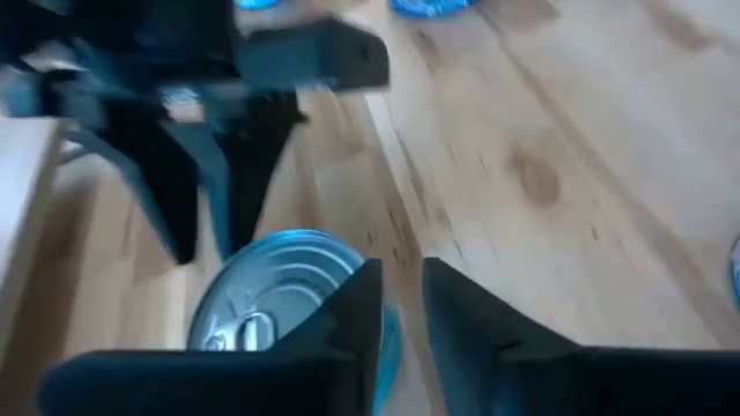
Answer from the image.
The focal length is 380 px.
how do i move the hand so it points straight at the can at column 275, row 281, left/right and up/down
(in millimetres) No need to be exact.
50 to the left, 25 down

Would moving the gripper 19 mm in its pointing direction leave it still before the can at column 275, row 281?
yes

